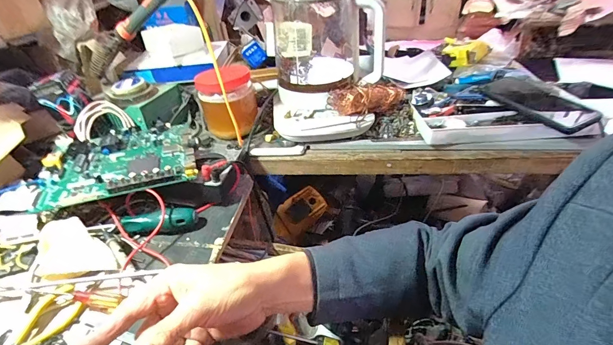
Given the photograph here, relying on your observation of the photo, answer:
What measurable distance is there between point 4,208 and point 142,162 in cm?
15.8

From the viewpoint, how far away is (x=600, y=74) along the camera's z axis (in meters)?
1.686

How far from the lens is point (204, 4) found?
0.972m

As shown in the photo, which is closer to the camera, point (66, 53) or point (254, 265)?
point (254, 265)

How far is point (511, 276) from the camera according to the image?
0.257m

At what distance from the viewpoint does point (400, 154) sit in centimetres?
53.9

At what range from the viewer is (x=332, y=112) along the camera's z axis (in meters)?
0.579

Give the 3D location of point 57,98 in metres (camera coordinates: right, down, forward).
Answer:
(-0.387, -0.115, 0.534)

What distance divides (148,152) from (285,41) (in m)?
0.385

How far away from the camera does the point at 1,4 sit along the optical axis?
524mm

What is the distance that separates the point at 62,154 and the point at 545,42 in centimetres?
235.2

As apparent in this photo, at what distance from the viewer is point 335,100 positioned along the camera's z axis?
563 millimetres

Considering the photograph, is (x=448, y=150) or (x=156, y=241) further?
(x=448, y=150)

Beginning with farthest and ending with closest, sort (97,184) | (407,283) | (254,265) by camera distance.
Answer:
(97,184), (407,283), (254,265)

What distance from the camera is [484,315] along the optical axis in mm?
269

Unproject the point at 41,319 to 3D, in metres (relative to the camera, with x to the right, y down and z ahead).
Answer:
(-0.281, 0.155, 0.363)

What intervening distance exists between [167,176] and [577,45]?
245.9cm

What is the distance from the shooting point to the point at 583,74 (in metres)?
1.725

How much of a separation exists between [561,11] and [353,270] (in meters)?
2.299

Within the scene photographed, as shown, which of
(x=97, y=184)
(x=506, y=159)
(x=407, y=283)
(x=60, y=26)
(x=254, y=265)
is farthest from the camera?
(x=60, y=26)

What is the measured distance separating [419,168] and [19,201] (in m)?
0.540

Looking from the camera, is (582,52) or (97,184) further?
(582,52)

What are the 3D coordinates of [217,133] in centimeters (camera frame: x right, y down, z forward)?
(-15.7, -6.8, 60.4)
